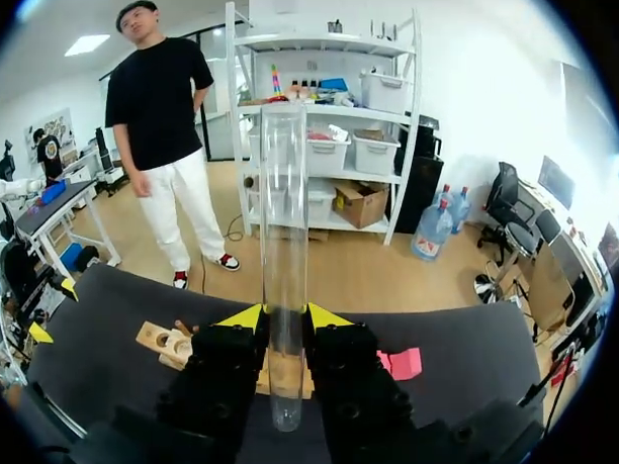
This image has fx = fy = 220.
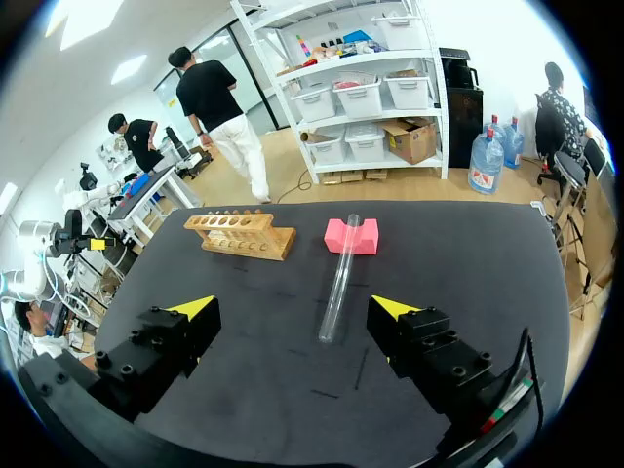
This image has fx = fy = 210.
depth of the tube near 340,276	11 in
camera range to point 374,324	4 in
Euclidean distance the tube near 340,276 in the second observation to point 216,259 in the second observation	11 in
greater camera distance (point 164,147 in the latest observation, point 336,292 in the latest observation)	point 164,147 in the latest observation
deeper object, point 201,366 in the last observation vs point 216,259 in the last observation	point 216,259 in the last observation
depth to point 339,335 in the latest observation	10 in
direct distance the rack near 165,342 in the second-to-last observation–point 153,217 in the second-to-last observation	38 in
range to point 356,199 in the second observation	62 in
